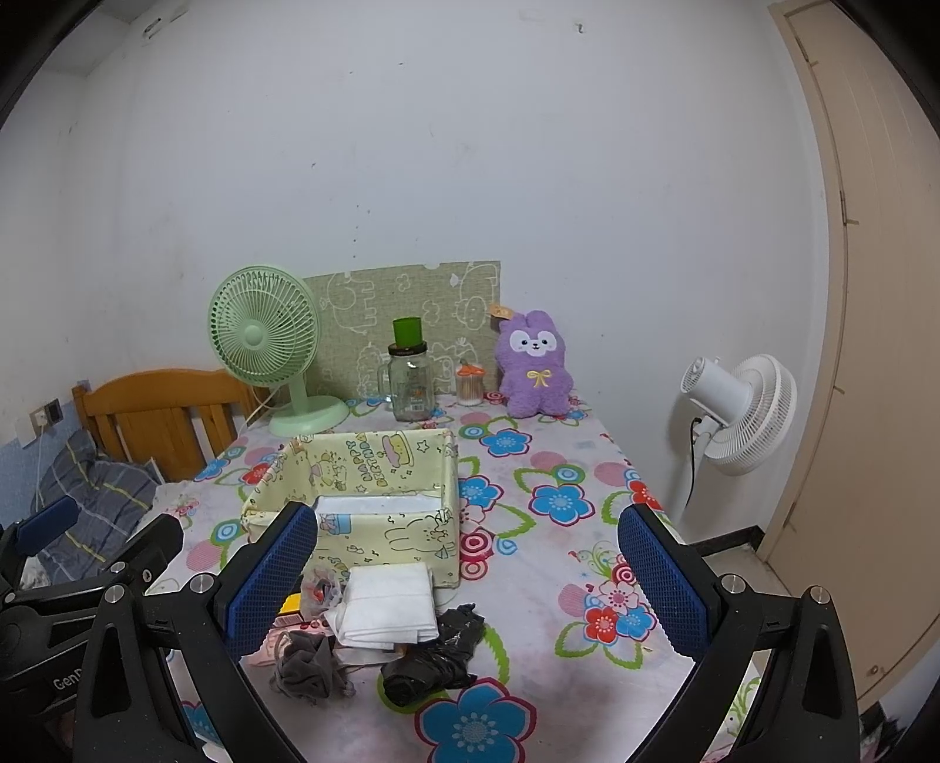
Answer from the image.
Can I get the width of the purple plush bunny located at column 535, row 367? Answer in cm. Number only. 12.4
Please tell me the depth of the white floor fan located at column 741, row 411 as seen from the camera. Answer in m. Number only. 0.608
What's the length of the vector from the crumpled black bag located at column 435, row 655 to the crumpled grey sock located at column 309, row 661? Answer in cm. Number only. 9.0
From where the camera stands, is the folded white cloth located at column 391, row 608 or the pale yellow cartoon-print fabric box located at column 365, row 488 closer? folded white cloth
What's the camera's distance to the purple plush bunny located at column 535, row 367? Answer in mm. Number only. 647
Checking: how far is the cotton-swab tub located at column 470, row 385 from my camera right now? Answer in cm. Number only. 70.3
